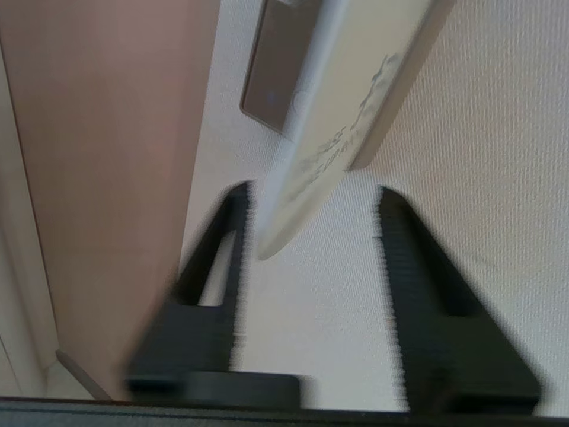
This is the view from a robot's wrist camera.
Prompt: Estimate depth: the surface at (527,170). Report lengths in m. Tell me briefly.
Response: The camera is 0.146 metres from the surface at (527,170).

Prompt: the depth at the surface at (549,304) in m? Tell me briefly.
Response: It's about 0.166 metres away.

Prompt: Work out whether the surface at (163,200) or the surface at (457,108) is the more distant one. Tell me briefly.
Response: The farther one is the surface at (163,200).

Prompt: Depth to the surface at (193,120), please. Report lengths in m. Tell me briefly.
Response: 0.281 metres.

